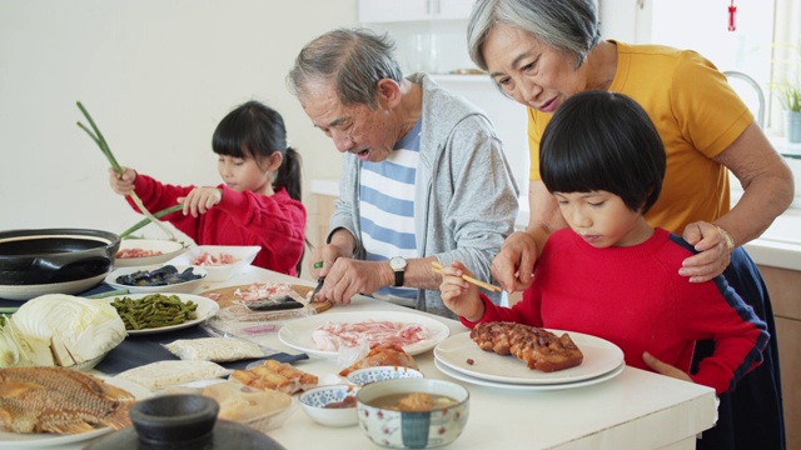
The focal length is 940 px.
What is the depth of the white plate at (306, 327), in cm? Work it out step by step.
Edges: (277, 336), (450, 330)
Actual size ≈ 35.6 cm
Apparent size = √((450 - 277)² + (336 - 330)²) = 173 px
Distance from the camera = focal length · actual size / apparent size = 940 · 35.6 / 173 = 193.4 cm
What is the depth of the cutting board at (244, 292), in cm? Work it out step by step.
Edges: (203, 295), (327, 302)
Actual size ≈ 30.4 cm
Apparent size = √((327 - 203)² + (302 - 295)²) = 124 px
Distance from the camera = focal length · actual size / apparent size = 940 · 30.4 / 124 = 230.5 cm
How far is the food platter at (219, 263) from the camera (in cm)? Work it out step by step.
Edges: (166, 263), (252, 263)
Actual size ≈ 24.5 cm
Apparent size = 252 - 166 = 86 px
Distance from the camera = focal length · actual size / apparent size = 940 · 24.5 / 86 = 267.8 cm
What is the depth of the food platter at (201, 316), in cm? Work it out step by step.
Edges: (105, 299), (219, 308)
Actual size ≈ 25.6 cm
Apparent size = √((219 - 105)² + (308 - 299)²) = 114 px
Distance from the camera = focal length · actual size / apparent size = 940 · 25.6 / 114 = 211.1 cm
